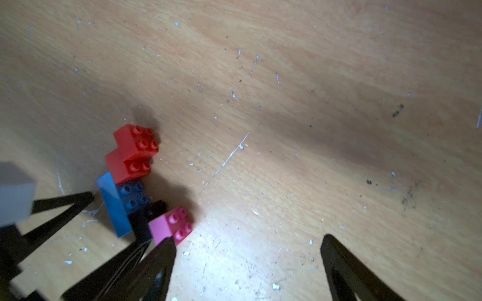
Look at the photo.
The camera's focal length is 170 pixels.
Operator: Based on this wrist cam shot, is the pink brick left of where the TCP is now? True or false?
Robot: true
Operator: how far do I still have to push forward to be even with the pink brick
Robot: 2.1 inches
